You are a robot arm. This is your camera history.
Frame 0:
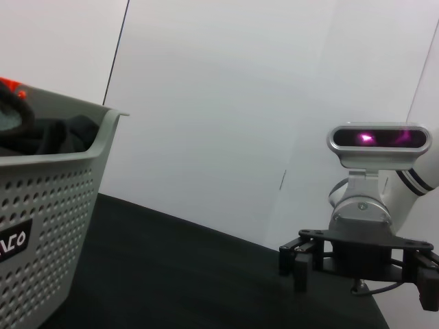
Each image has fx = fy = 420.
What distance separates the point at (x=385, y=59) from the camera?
77.7 cm
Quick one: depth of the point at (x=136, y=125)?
86.8 cm
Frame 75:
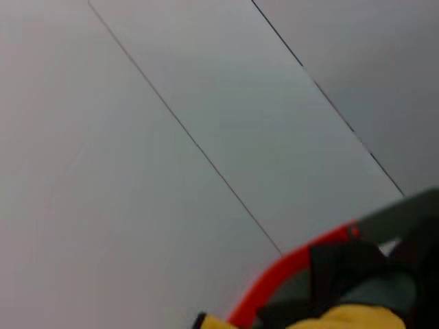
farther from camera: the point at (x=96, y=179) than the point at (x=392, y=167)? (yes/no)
no
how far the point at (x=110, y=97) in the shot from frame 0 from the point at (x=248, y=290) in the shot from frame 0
48.8 cm
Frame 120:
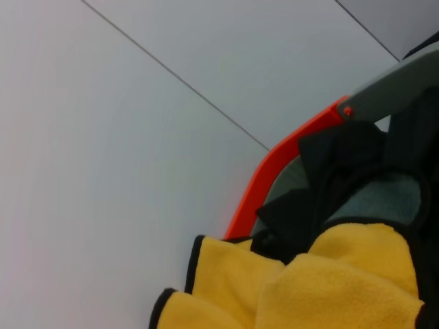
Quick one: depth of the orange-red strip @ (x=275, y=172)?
46.8 cm
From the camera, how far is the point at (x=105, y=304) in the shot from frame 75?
39.5 cm
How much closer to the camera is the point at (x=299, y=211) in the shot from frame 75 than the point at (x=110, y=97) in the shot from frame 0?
25.2 cm
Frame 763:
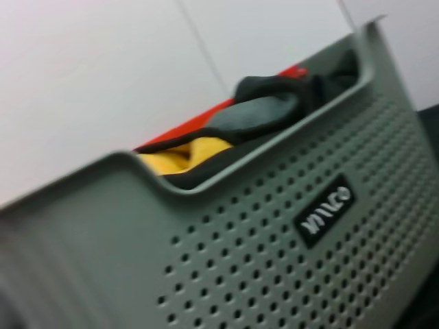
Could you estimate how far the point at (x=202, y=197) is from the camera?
21.5 cm
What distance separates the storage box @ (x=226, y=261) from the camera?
21.8 cm
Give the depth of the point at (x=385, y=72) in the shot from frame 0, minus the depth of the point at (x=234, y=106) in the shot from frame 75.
11.0 cm
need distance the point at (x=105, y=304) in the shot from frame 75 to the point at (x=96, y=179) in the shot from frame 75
13.2 cm
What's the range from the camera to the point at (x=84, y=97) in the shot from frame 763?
46.7 cm
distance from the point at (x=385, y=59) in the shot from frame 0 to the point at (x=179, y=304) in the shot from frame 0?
57.4 cm
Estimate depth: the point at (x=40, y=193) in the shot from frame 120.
36.7 cm
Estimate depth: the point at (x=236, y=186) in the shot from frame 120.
47.7 cm
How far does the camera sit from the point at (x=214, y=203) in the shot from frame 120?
45.5 cm
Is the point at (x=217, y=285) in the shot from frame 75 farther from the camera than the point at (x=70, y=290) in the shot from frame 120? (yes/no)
yes
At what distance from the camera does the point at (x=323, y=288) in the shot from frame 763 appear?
24.6 cm
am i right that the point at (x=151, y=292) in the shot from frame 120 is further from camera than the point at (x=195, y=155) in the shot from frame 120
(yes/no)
no
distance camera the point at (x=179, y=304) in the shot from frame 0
52.8 cm
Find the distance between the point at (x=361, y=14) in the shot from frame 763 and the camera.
81.5 cm
